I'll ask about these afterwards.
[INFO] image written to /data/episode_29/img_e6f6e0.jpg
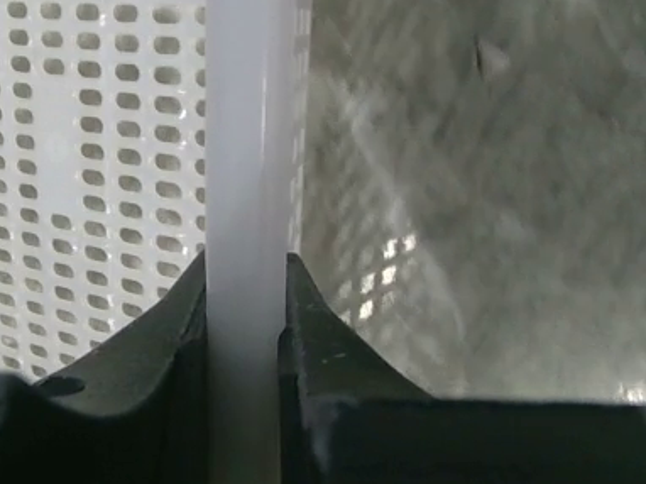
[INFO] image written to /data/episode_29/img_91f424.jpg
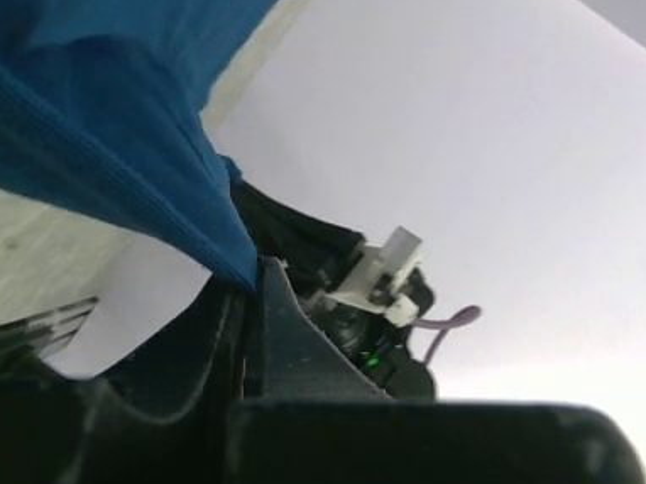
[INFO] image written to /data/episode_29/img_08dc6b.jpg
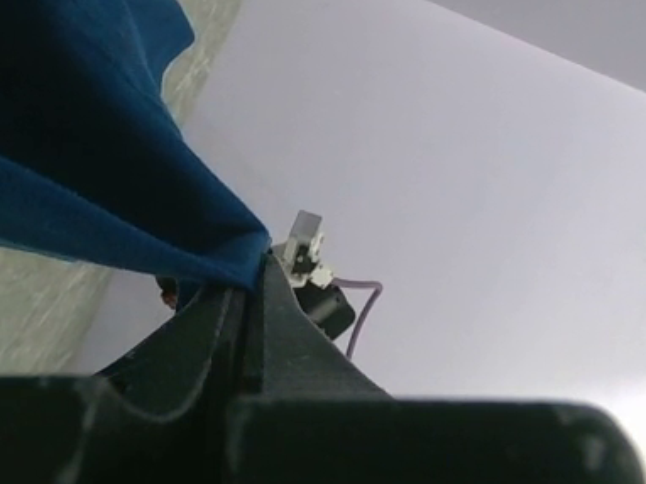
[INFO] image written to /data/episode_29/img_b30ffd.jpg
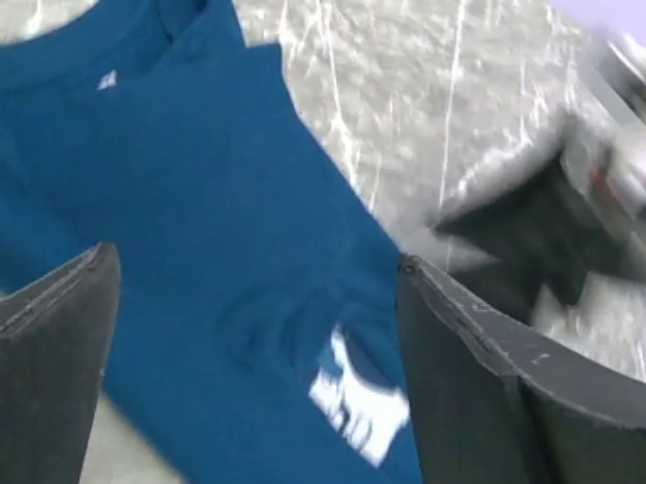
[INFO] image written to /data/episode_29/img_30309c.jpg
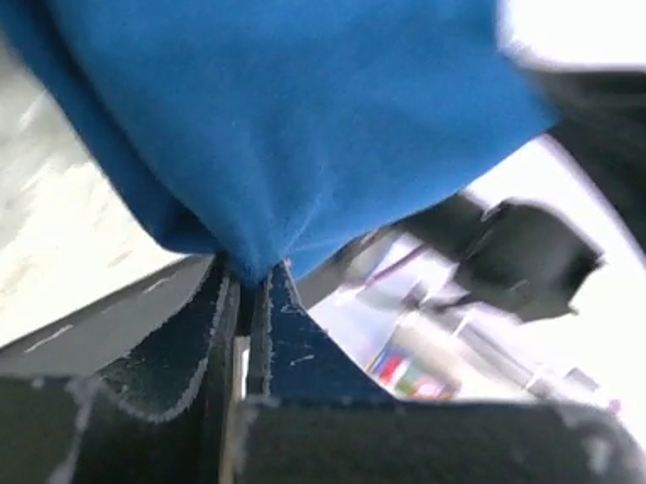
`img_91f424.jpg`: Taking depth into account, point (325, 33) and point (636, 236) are 20 in apart.
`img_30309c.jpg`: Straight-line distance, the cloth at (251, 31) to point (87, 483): 8 in.
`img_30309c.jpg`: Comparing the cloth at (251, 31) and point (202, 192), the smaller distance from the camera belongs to point (202, 192).
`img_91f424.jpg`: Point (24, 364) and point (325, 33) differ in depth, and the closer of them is point (24, 364).
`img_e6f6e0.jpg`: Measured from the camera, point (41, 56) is 9 in away.
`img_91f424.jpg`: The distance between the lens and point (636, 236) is 36 in.
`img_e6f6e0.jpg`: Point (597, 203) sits 7 in from the camera.
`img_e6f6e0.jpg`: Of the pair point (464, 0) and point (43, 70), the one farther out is point (43, 70).
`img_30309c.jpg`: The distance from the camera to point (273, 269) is 5 in.
